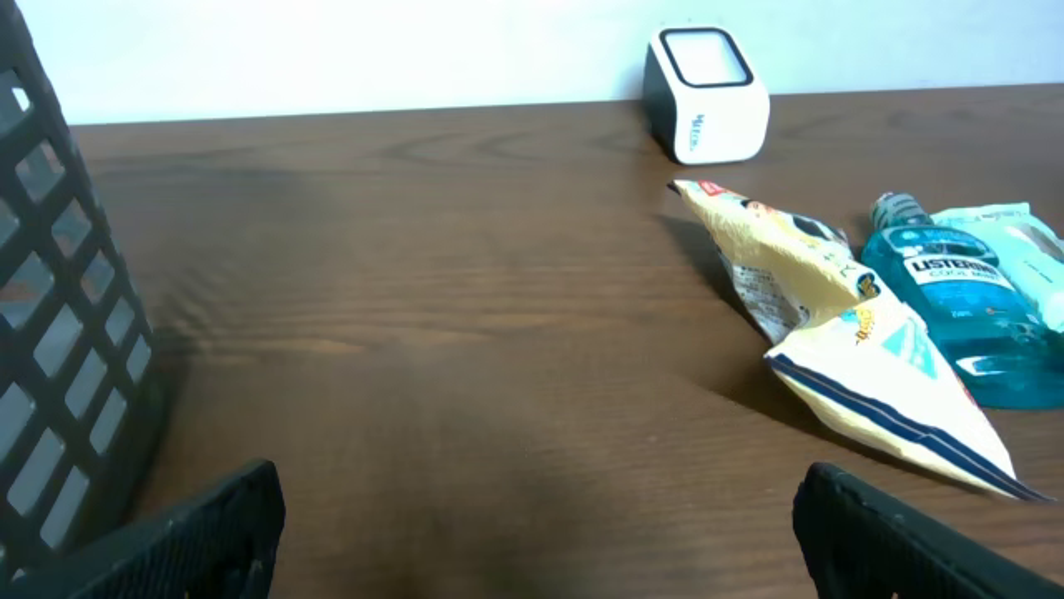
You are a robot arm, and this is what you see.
| gripper opening for the chips bag seen at column 832, row 316 | 63 mm. |
| farther from viewpoint the bottle seen at column 965, row 300 vs the scanner seen at column 707, row 94 | The scanner. |
| the chips bag seen at column 832, row 316 maximum length | 222 mm. |
| viewer distance to the chips bag seen at column 832, row 316 | 259 mm. |
